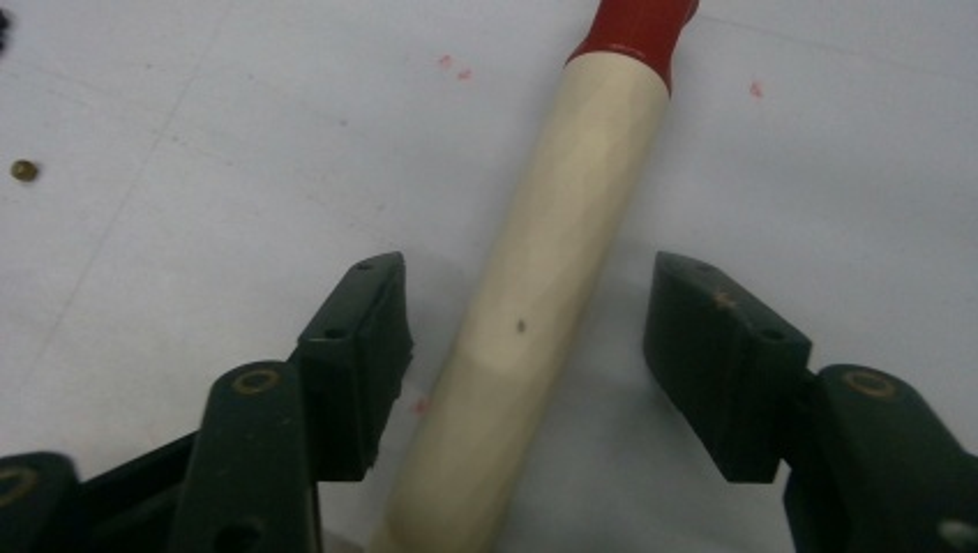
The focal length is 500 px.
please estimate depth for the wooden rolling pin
9.2 cm

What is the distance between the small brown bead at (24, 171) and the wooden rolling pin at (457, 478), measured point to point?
12.8 cm

